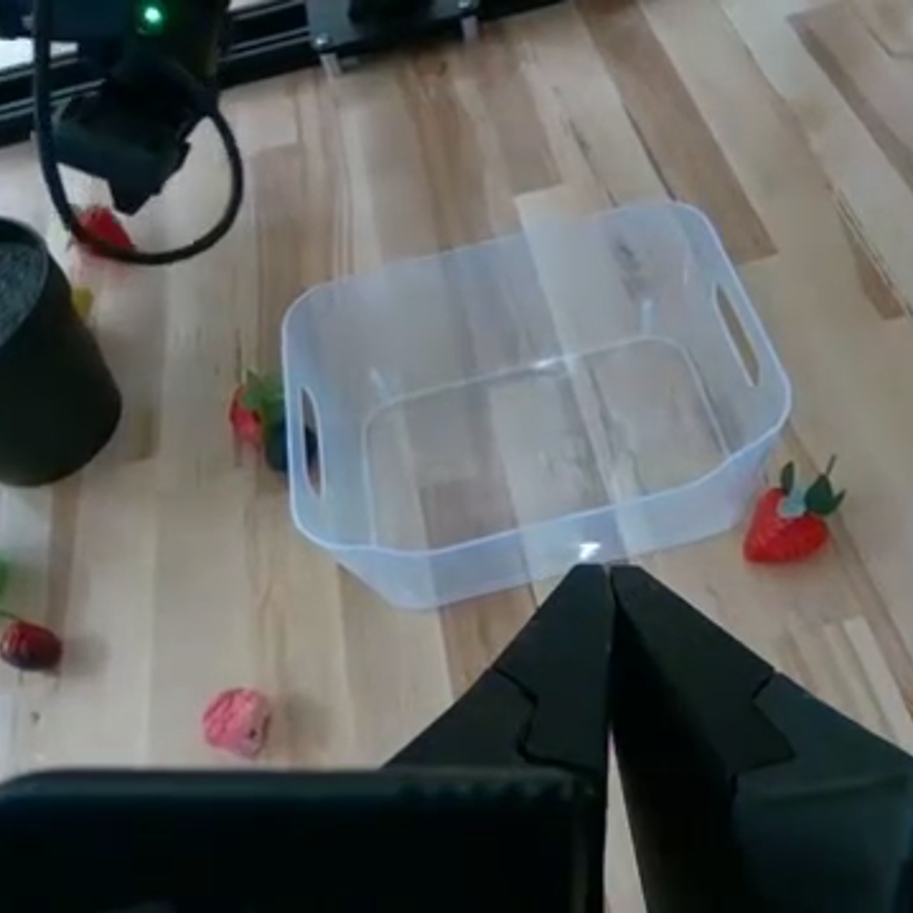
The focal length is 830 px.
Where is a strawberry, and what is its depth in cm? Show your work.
Position in the image: (789, 532)
Edges: (761, 500), (825, 523)
Size in pixels = √((825 - 761)² + (523 - 500)²) = 68 px
True size ≈ 2.8 cm
Depth = focal length × true size / size in pixels = 830 × 2.8 / 68 = 34.2 cm
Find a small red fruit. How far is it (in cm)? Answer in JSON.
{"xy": [34, 649], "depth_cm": 36.3}
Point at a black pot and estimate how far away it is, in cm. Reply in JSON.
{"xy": [21, 418], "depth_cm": 38.5}
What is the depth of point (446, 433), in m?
0.41
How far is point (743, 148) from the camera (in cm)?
49.8
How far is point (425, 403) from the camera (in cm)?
42.6
